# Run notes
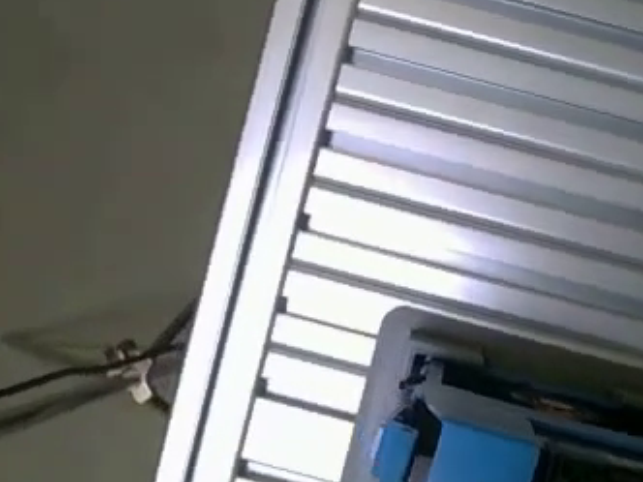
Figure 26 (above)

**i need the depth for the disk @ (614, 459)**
about 194mm

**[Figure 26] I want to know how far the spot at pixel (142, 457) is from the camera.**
about 1214mm

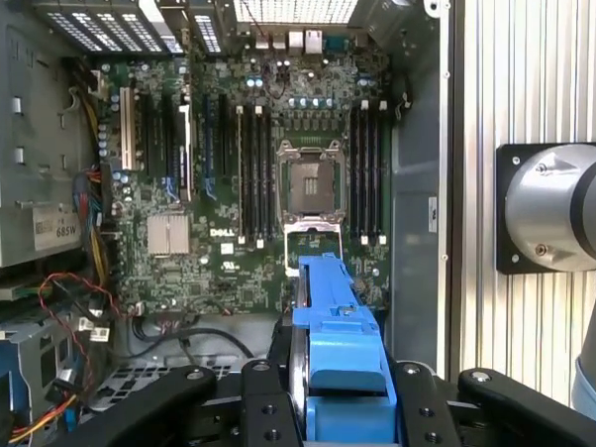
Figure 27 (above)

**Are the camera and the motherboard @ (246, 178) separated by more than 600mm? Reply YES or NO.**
NO

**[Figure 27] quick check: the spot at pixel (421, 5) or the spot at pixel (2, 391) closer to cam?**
the spot at pixel (421, 5)

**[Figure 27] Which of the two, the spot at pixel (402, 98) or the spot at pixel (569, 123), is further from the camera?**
the spot at pixel (569, 123)

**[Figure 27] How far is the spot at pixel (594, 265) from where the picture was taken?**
about 422mm

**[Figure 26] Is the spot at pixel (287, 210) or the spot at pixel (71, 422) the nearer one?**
the spot at pixel (287, 210)

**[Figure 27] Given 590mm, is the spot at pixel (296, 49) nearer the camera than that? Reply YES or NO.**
YES

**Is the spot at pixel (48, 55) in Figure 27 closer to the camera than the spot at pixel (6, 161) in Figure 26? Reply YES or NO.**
YES

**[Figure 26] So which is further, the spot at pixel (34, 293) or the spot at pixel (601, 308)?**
the spot at pixel (34, 293)

